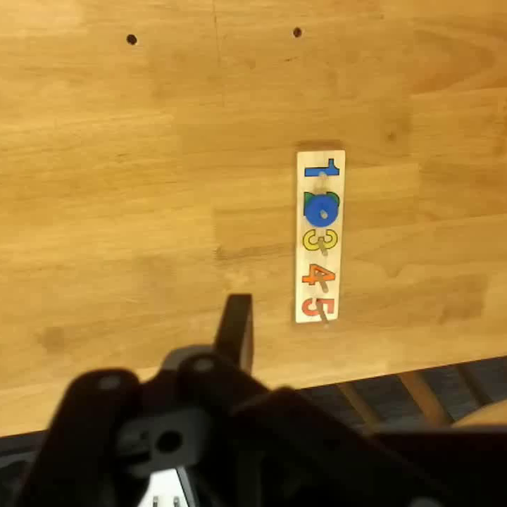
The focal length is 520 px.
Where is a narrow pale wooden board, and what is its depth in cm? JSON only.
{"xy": [315, 185], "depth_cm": 58.2}
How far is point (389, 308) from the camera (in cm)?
66.8
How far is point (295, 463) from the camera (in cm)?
8.1
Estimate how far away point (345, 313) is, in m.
0.660
